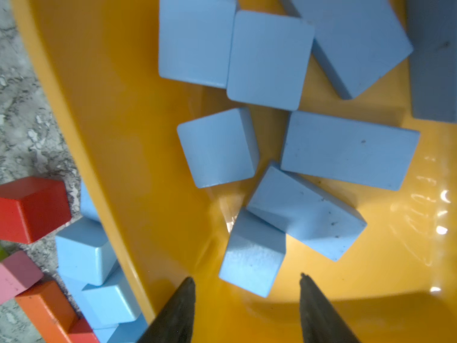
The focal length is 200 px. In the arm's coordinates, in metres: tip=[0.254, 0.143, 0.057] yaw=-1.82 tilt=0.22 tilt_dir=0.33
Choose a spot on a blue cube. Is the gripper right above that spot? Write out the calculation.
Blue cube: pixel (253, 253)
Spot straight below the gripper: (252, 268)
Offset right in the image ≈ 0.000 m
Offset up in the image ≈ 0.009 m
Image right, in the arm's axes = (cos(yaw), sin(yaw)) = (cos(-1.82), sin(-1.82)) = (-0.247, -0.969)
Image up, in the arm's axes = (-sin(yaw), cos(yaw)) = (0.969, -0.247)
Move = offset right · image right + offset up · image up = 0.000 · (-0.247, -0.969) + 0.009 · (0.969, -0.247) = (0.009, -0.002) m
Goal = tip + move = (0.254, 0.143) + (0.009, -0.002) = (0.263, 0.141) m
Length of the move = √(0.009² + (-0.002)²) = 0.009 m
Lined up (within 0.02 m)? 0.009 < 0.02, so yes
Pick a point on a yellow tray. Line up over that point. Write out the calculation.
Yellow tray: pixel (92, 124)
Spot straight below the gripper: (252, 268)
Offset right in the image ≈ -0.050 m
Offset up in the image ≈ 0.071 m
Image right, in the arm's axes = (cos(yaw), sin(yaw)) = (cos(-1.82), sin(-1.82)) = (-0.247, -0.969)
Image up, in the arm's axes = (-sin(yaw), cos(yaw)) = (0.969, -0.247)
Move = offset right · image right + offset up · image up = -0.050 · (-0.247, -0.969) + 0.071 · (0.969, -0.247) = (0.081, 0.031) m
Goal = tip + move = (0.254, 0.143) + (0.081, 0.031) = (0.335, 0.174) m
Length of the move = √(0.081² + 0.031²) = 0.087 m
Lined up before moving (within 0.02 m)? 0.087 ≥ 0.02, so no
